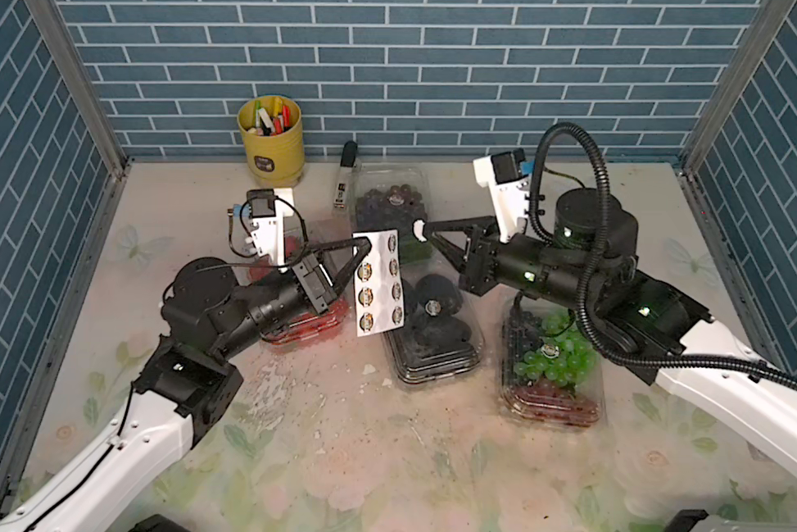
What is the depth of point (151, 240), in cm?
110.5
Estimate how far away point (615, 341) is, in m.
0.53
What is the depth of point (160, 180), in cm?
121.4
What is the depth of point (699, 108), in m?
1.19
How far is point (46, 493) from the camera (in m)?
0.46
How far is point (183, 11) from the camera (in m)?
1.01
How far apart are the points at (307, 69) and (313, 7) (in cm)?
12.5
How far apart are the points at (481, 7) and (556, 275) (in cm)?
58.3
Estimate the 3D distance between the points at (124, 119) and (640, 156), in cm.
106.2
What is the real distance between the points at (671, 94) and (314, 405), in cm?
87.2
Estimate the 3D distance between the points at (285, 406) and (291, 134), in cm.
46.6
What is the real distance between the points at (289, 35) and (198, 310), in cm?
64.6
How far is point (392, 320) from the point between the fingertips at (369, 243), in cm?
10.2
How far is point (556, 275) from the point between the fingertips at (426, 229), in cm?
16.6
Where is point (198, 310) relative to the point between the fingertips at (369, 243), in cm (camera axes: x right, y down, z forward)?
-14.9, 5.2, -15.1
